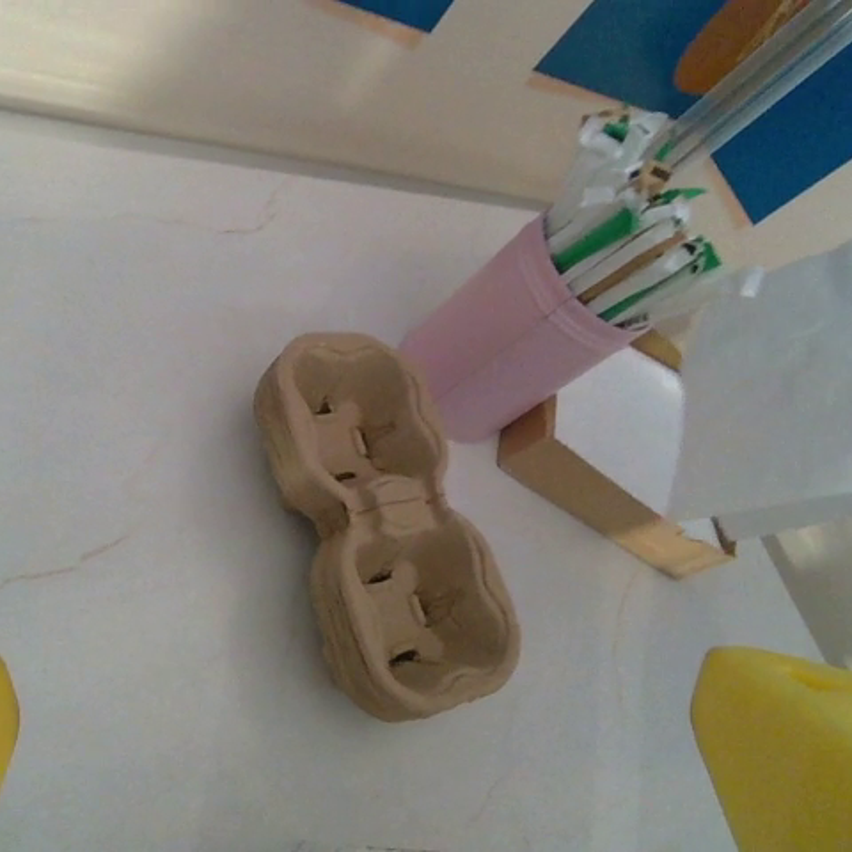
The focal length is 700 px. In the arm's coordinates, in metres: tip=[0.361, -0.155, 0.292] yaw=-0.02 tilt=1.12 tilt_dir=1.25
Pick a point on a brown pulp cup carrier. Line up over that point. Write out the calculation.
Brown pulp cup carrier: pixel (418, 622)
Going straight down, the gripper lands at: (14, 819)
Gap right in the picture ≈ 0.188 m
Gap up in the picture ≈ 0.104 m
Picture right, in the arm's axes = (cos(yaw), sin(yaw)) = (cos(-0.02), sin(-0.02)) = (1.000, -0.020)
Picture up, in the arm's axes = (-sin(yaw), cos(yaw)) = (0.020, 1.000)
Move = gap right · picture right + gap up · picture up = 0.188 · (1.000, -0.020) + 0.104 · (0.020, 1.000) = (0.190, 0.100) m
Goal = tip + move = (0.361, -0.155) + (0.190, 0.100) = (0.551, -0.055) m
Length of the move = √(0.190² + 0.100²) = 0.215 m
Lined up to begin with (within 0.02 m)? 0.215 ≥ 0.02, so no
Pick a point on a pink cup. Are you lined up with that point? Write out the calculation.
Pink cup: pixel (512, 336)
Going straight down, the gripper lands at: (14, 819)
Gap right in the picture ≈ 0.219 m
Gap up in the picture ≈ 0.273 m
Picture right, in the arm's axes = (cos(yaw), sin(yaw)) = (cos(-0.02), sin(-0.02)) = (1.000, -0.020)
Picture up, in the arm's axes = (-sin(yaw), cos(yaw)) = (0.020, 1.000)
Move = gap right · picture right + gap up · picture up = 0.219 · (1.000, -0.020) + 0.273 · (0.020, 1.000) = (0.224, 0.269) m
Goal = tip + move = (0.361, -0.155) + (0.224, 0.269) = (0.585, 0.114) m
Length of the move = √(0.224² + 0.269²) = 0.350 m
Lined up (within 0.02 m)? 0.350 ≥ 0.02, so no
